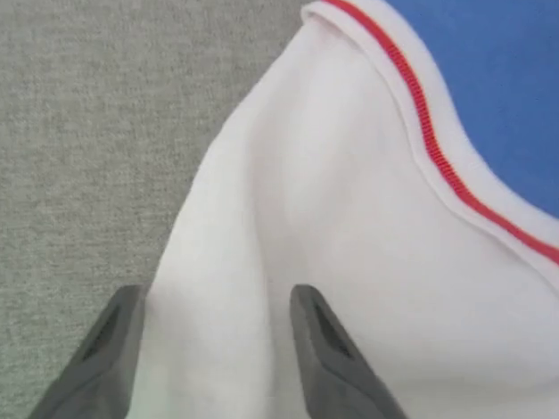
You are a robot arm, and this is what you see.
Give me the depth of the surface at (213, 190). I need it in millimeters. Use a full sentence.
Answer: The picture puts the surface at (213, 190) at a depth of 113 mm.
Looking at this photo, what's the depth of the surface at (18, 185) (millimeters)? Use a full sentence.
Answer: Relative to the camera, the surface at (18, 185) sits at a depth of 107 mm.
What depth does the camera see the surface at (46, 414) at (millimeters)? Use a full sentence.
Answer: From the lens, the surface at (46, 414) is about 64 mm away.
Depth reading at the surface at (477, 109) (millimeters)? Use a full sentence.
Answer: Looking through the camera, the surface at (477, 109) is about 141 mm away.
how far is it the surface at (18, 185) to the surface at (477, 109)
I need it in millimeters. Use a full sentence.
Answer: The surface at (18, 185) and the surface at (477, 109) sit about 132 mm from each other.
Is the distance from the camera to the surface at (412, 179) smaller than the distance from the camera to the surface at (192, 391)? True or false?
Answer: False.
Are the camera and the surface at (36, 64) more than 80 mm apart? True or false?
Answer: True.
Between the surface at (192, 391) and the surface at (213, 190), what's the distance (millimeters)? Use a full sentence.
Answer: Going straight from the surface at (192, 391) to the surface at (213, 190) covers 49 mm.
